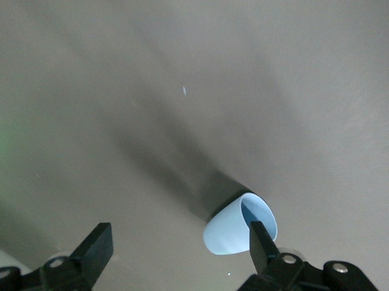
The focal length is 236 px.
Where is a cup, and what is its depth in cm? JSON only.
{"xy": [231, 233], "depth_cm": 32.7}
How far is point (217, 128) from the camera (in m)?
0.318
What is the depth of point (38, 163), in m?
0.426
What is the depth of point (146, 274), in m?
0.549
